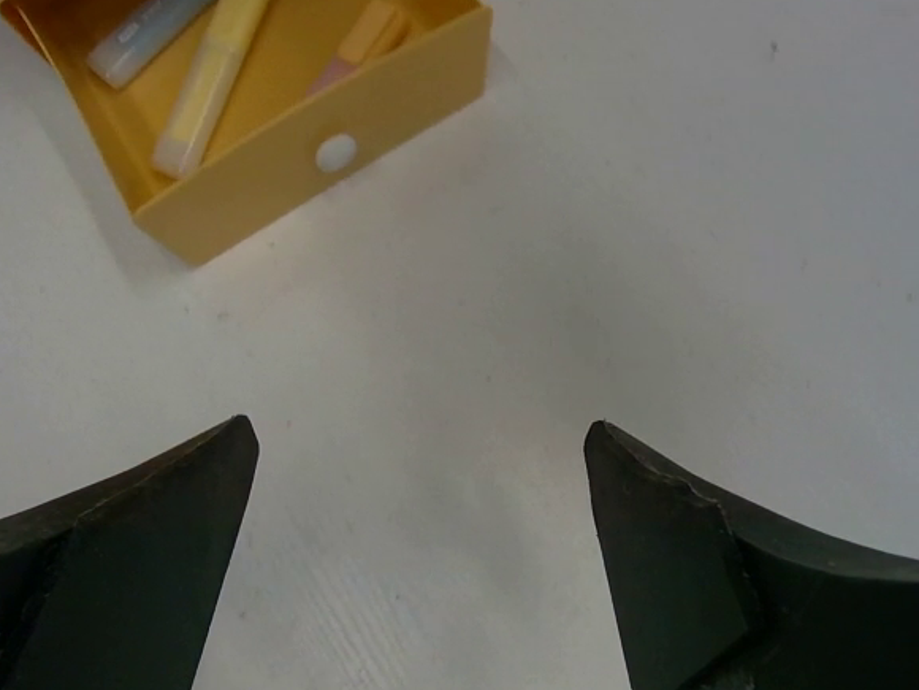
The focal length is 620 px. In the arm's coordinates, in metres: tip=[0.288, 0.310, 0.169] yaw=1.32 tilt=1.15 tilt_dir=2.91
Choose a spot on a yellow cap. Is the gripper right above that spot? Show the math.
Yellow cap: at (379, 30)
Where the gripper would land: (445, 485)
Error right in the picture ≈ -0.037 m
Error up in the picture ≈ 0.232 m
Picture right, in the arm's axes = (cos(yaw), sin(yaw)) = (cos(1.32), sin(1.32)) = (0.248, 0.969)
Picture up, in the arm's axes = (-sin(yaw), cos(yaw)) = (-0.969, 0.248)
Move = error right * picture right + error up * picture up = -0.037 * (0.248, 0.969) + 0.232 * (-0.969, 0.248) = (-0.234, 0.022) m
Goal = tip + move = (0.288, 0.310) + (-0.234, 0.022) = (0.054, 0.332) m
Distance to move = sqrt((-0.234)^2 + 0.022^2) = 0.235 m
Lined up (within 0.02 m)? 0.235 >= 0.02, so no
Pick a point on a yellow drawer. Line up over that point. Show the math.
Yellow drawer: at (257, 173)
Where the gripper would land: (445, 485)
Error right in the picture ≈ -0.085 m
Error up in the picture ≈ 0.134 m
Picture right, in the arm's axes = (cos(yaw), sin(yaw)) = (cos(1.32), sin(1.32)) = (0.248, 0.969)
Picture up, in the arm's axes = (-sin(yaw), cos(yaw)) = (-0.969, 0.248)
Move = error right * picture right + error up * picture up = -0.085 * (0.248, 0.969) + 0.134 * (-0.969, 0.248) = (-0.151, -0.049) m
Goal = tip + move = (0.288, 0.310) + (-0.151, -0.049) = (0.137, 0.261) m
Distance to move = sqrt((-0.151)^2 + (-0.049)^2) = 0.159 m
Already lined up (within 0.02 m)? 0.159 >= 0.02, so no
